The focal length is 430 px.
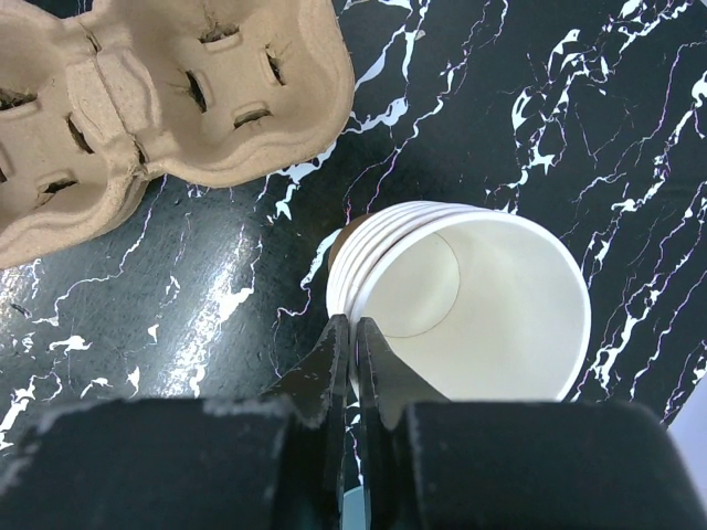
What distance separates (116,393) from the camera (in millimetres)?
282

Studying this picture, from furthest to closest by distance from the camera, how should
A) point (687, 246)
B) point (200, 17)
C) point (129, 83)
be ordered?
point (687, 246) > point (200, 17) > point (129, 83)

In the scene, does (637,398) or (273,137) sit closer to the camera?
(273,137)

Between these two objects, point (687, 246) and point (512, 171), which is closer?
point (512, 171)

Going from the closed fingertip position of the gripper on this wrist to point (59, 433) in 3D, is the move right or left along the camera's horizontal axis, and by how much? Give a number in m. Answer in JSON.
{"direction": "left", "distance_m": 0.021}

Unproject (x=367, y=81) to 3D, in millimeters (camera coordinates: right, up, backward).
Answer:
(6, 119, -272)

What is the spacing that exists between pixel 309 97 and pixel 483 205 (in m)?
0.147

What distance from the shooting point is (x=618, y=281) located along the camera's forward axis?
1.115 feet

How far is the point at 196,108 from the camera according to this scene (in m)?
0.231

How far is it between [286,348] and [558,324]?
18.3 centimetres

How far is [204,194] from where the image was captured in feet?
0.879

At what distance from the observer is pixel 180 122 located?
213 mm

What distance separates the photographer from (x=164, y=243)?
269 millimetres

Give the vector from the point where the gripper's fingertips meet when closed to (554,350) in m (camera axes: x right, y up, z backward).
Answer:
(0.080, -0.013, -0.023)

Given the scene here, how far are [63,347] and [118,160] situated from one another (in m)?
0.141

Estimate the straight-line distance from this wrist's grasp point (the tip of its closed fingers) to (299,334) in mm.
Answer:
155

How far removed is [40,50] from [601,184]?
13.72 inches

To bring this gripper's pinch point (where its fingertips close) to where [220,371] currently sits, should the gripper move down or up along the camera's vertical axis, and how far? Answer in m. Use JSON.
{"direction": "down", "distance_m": 0.050}

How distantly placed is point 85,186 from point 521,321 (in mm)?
226

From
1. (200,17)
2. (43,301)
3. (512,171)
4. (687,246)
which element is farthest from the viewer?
(687,246)

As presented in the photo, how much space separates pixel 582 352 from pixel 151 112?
209 mm

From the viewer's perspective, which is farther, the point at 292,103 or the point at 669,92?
the point at 669,92

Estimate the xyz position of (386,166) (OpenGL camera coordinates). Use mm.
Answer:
(19, 68, -286)

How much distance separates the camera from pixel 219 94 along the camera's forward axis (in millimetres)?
235

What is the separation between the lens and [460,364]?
20.8 centimetres

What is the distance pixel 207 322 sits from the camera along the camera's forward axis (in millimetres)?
284

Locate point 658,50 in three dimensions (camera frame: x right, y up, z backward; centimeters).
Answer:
(21.6, 15.7, -30.7)
